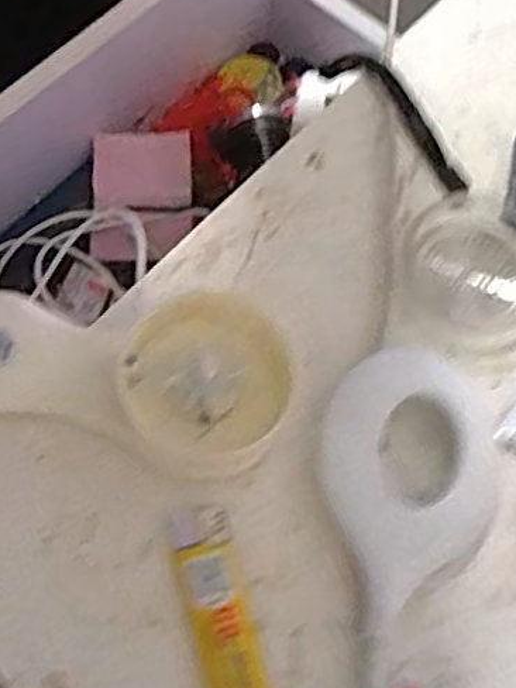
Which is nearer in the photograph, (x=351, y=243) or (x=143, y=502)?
(x=143, y=502)

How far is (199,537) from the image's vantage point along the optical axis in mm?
330

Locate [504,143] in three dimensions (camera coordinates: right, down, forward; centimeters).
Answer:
(12.4, -10.3, 42.1)

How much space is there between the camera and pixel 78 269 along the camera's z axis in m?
0.502

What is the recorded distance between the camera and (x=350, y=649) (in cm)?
32.9

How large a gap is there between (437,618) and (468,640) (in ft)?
0.048

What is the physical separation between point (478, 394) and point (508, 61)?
0.193 m

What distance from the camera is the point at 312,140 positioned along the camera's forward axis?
16.15 inches

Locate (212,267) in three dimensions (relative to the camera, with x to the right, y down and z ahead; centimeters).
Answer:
(-2.2, -3.7, 38.1)

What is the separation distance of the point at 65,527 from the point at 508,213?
0.832 ft

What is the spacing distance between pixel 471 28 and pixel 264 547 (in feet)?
0.991

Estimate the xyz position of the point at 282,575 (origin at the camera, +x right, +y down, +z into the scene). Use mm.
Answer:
(9, 95, 337)

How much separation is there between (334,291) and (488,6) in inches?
7.93

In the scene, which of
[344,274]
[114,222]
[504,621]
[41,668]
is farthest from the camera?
[114,222]

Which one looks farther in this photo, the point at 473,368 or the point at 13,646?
the point at 473,368

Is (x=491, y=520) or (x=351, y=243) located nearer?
(x=491, y=520)

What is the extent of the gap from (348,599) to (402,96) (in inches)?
9.82

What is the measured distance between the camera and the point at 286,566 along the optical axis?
33.9 centimetres

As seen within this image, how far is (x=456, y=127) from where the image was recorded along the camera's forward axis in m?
0.416

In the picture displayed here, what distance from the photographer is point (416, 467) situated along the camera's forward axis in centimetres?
35.1

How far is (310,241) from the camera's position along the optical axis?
390 mm

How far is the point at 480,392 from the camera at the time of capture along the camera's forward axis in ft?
1.223

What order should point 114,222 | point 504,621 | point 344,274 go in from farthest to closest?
1. point 114,222
2. point 344,274
3. point 504,621
